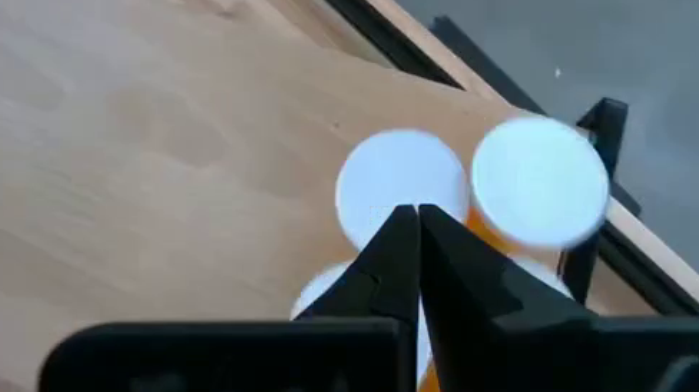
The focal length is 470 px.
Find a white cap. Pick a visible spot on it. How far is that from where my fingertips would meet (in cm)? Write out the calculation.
Where the fingertips would meet: at (423, 222), depth ≈ 10.9 cm
White cap: at (539, 178), depth ≈ 14.9 cm
Ahead = object depth - fingertip depth = 14.9 - 10.9 = 4.0 cm
Right of the fingertips ≈ 4.1 cm
Down from the fingertips ≈ -0.7 cm
Straight-line distance = √(ahead² + right² + down²) = √(4.0² + 4.1² + (-0.7)²) = 5.8 cm
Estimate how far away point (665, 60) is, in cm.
128.2
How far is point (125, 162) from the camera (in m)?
0.226
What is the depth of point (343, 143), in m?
0.225
